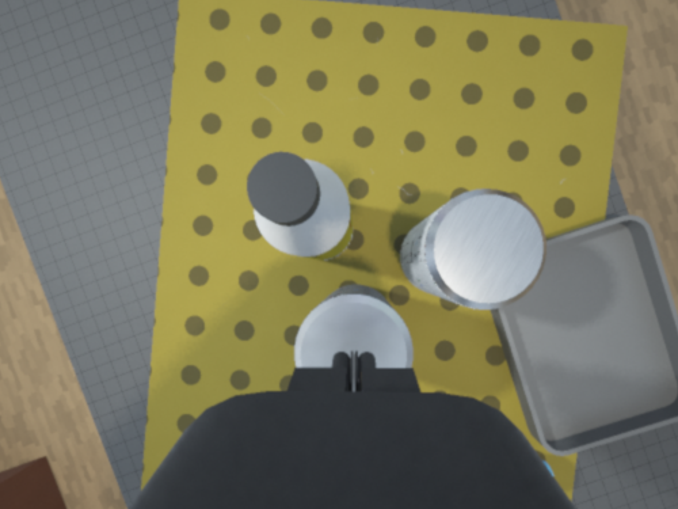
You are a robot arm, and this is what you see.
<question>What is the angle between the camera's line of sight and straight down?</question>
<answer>4 degrees</answer>
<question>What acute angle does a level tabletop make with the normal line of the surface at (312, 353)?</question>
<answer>90 degrees</answer>
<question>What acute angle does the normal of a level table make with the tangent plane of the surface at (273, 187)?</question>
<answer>90 degrees</answer>
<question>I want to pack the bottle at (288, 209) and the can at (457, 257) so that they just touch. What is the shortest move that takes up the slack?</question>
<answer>4.5cm</answer>
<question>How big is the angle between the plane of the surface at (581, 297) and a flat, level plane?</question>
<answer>0 degrees</answer>
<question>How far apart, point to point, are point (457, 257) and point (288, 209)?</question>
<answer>9.4cm</answer>
